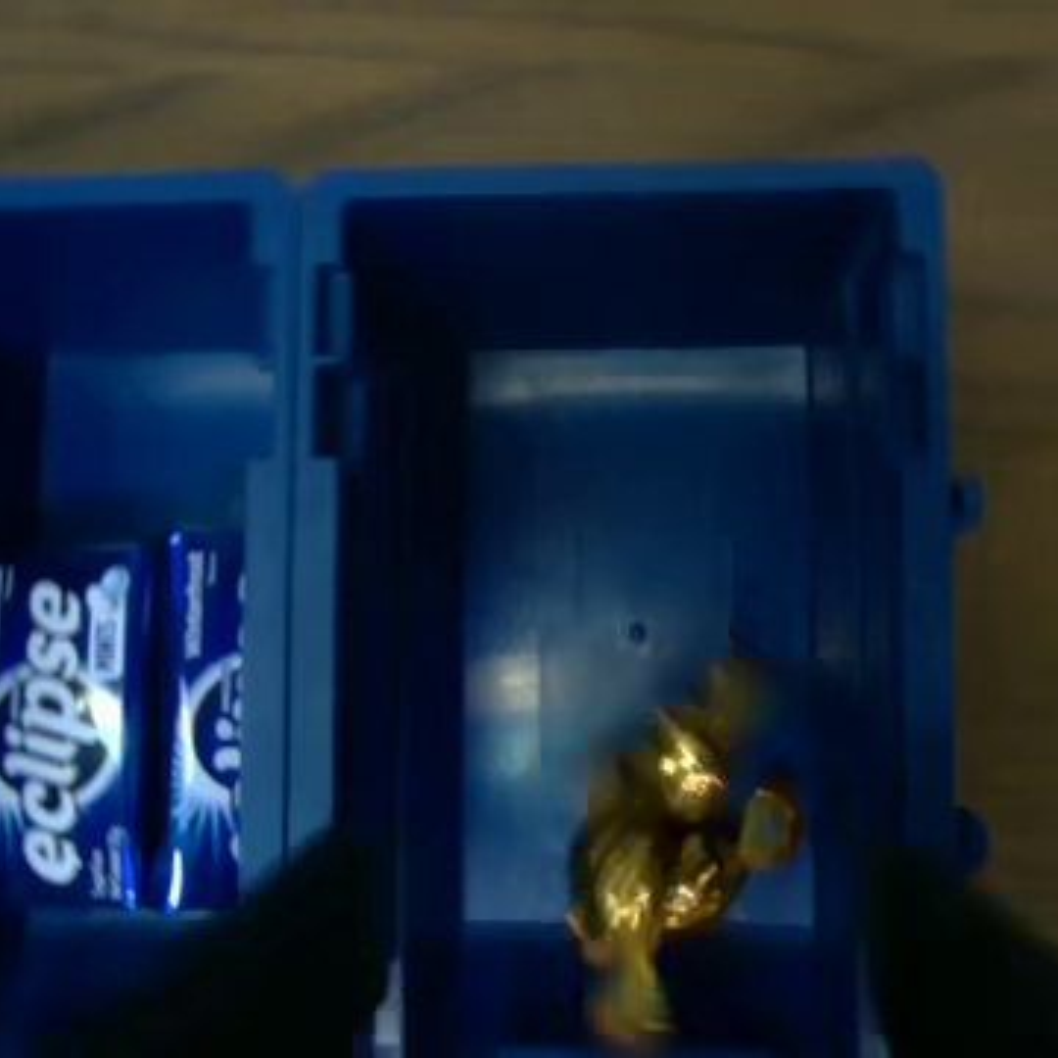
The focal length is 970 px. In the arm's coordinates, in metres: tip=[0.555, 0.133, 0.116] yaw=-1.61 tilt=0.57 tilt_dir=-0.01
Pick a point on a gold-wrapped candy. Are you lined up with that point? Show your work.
Gold-wrapped candy: at (671, 850)
Going straight down, the gripper lands at: (645, 714)
Gap right in the picture ~ 0.005 m
Gap up in the picture ~ -0.025 m
Picture right, in the arm's axes = (cos(yaw), sin(yaw)) = (cos(-1.61), sin(-1.61)) = (-0.039, -0.999)
Picture up, in the arm's axes = (-sin(yaw), cos(yaw)) = (0.999, -0.039)
Move = gap right * picture right + gap up * picture up = 0.005 * (-0.039, -0.999) + (-0.025) * (0.999, -0.039) = (-0.025, -0.004) m
Goal = tip + move = (0.555, 0.133) + (-0.025, -0.004) = (0.530, 0.129) m
Distance to move = sqrt((-0.025)**2 + (-0.004)**2) = 0.025 m
Lined up (within 0.02 m)? 0.025 >= 0.02, so no
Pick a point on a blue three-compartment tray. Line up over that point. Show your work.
Blue three-compartment tray: at (548, 392)
Going straight down, the gripper lands at: (645, 714)
Gap right in the picture ~ -0.025 m
Gap up in the picture ~ 0.073 m
Picture right, in the arm's axes = (cos(yaw), sin(yaw)) = (cos(-1.61), sin(-1.61)) = (-0.039, -0.999)
Picture up, in the arm's axes = (-sin(yaw), cos(yaw)) = (0.999, -0.039)
Move = gap right * picture right + gap up * picture up = -0.025 * (-0.039, -0.999) + 0.073 * (0.999, -0.039) = (0.074, 0.022) m
Goal = tip + move = (0.555, 0.133) + (0.074, 0.022) = (0.629, 0.155) m
Distance to move = sqrt(0.074**2 + 0.022**2) = 0.077 m
Lined up before moving (within 0.02 m)? 0.077 >= 0.02, so no
